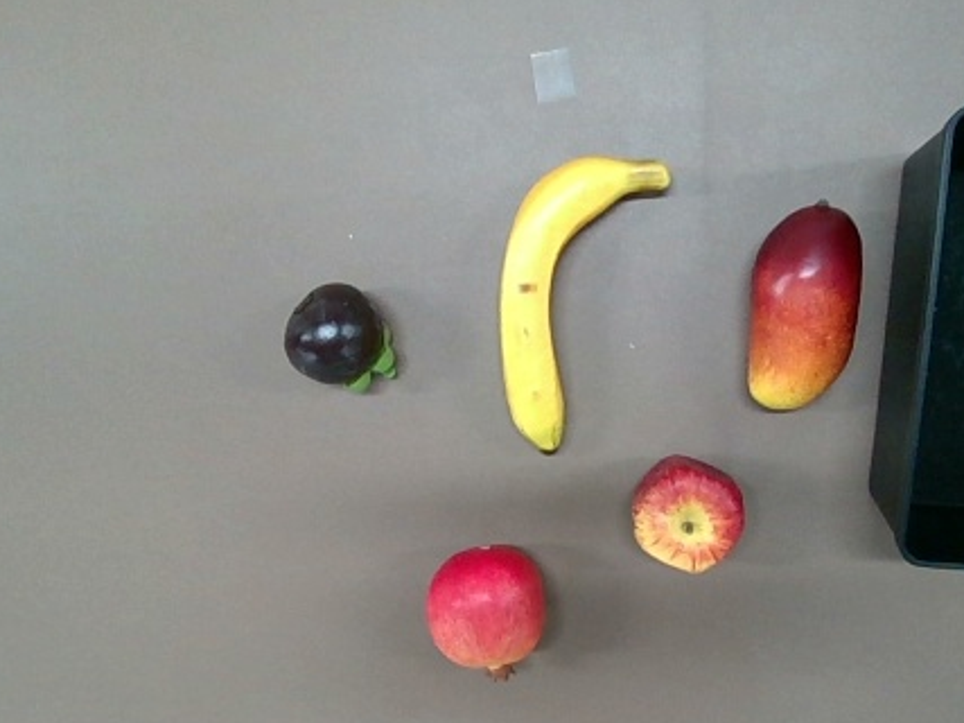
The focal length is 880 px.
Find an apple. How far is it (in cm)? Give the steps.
Location: (689, 516)
Edges: (634, 493), (739, 535)
Size in pixels = √((739 - 634)² + (535 - 493)²) = 113 px
Real size ≈ 6.7 cm
Distance = focal length × real size / size in pixels = 880 × 6.7 / 113 = 52.2 cm
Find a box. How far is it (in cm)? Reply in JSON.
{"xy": [913, 328], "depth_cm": 47.8}
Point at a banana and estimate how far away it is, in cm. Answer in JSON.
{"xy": [538, 297], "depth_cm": 52.8}
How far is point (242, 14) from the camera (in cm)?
54.5
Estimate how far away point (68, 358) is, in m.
0.599
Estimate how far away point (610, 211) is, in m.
0.549
